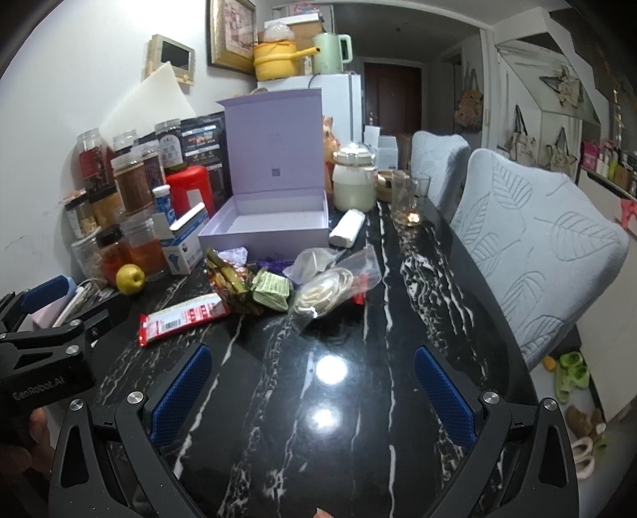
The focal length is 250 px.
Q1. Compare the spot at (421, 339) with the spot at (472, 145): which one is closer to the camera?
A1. The spot at (421, 339).

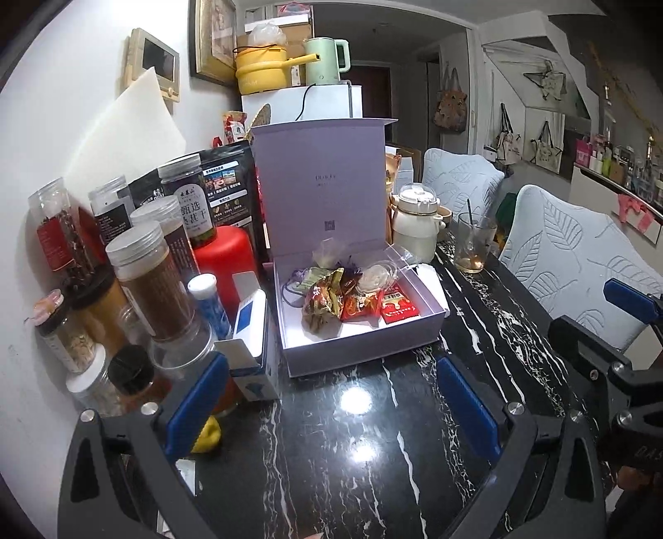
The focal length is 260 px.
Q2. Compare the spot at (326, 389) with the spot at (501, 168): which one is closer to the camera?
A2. The spot at (326, 389).

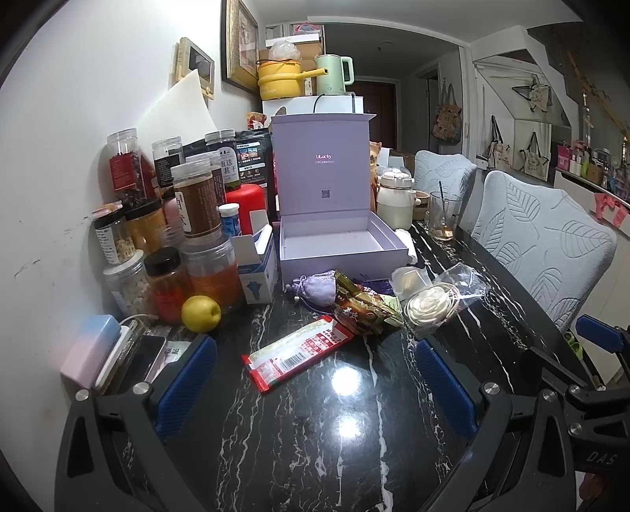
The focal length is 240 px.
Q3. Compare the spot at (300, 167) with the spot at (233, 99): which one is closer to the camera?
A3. The spot at (300, 167).

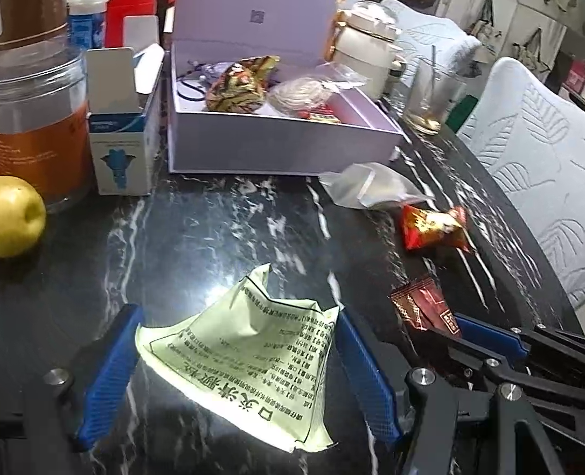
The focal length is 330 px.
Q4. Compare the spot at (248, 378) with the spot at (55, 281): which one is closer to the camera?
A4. The spot at (248, 378).

